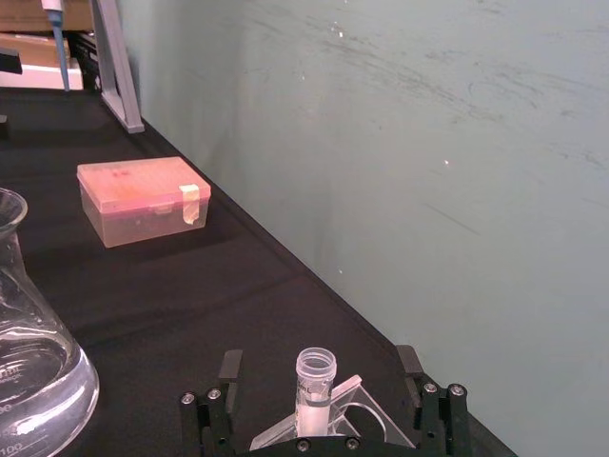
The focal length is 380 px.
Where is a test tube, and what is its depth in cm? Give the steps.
Position in the image: (316, 362)
Endpoints: (297, 392), (330, 392)
Apparent size = 330 - 297 = 33 px
True size ≈ 1.5 cm
Depth = focal length · true size / apparent size = 380 · 1.5 / 33 = 17.3 cm
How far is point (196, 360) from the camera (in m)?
0.299
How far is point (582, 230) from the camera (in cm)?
52.2
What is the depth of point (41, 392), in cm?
20.3
